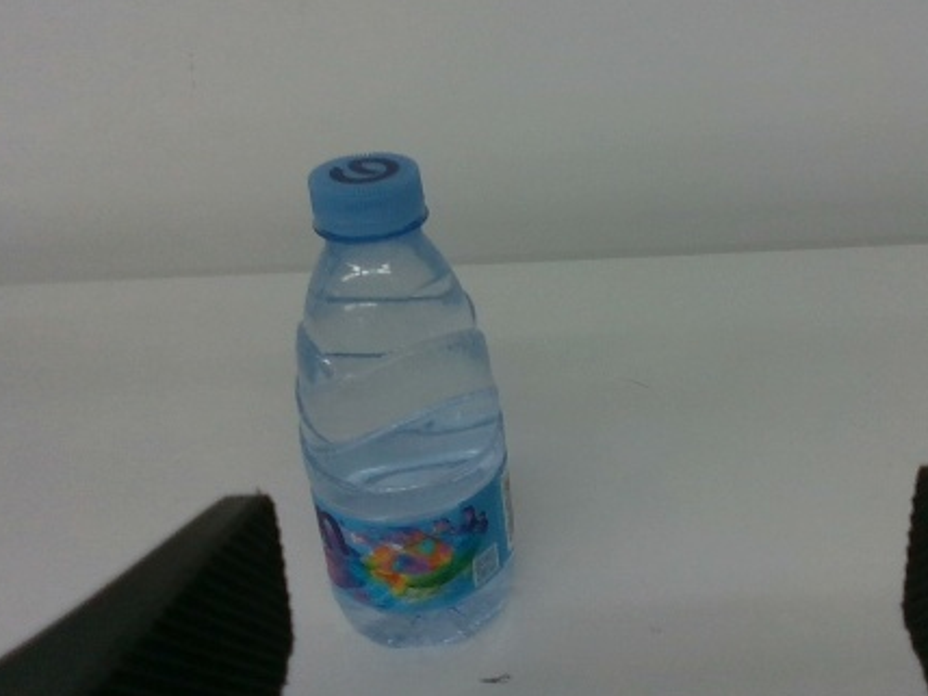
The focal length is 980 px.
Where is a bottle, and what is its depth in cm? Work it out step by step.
Pixel: (404, 456)
Edge pixels: (371, 154), (425, 643)
Size in the image = √((425 − 371)² + (643 − 154)²) = 492 px
True size ≈ 16.0 cm
Distance from the camera = focal length × true size ÷ size in the image = 980 × 16.0 ÷ 492 = 31.9 cm
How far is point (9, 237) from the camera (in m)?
0.640
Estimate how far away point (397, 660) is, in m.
0.328
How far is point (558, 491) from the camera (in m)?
0.399
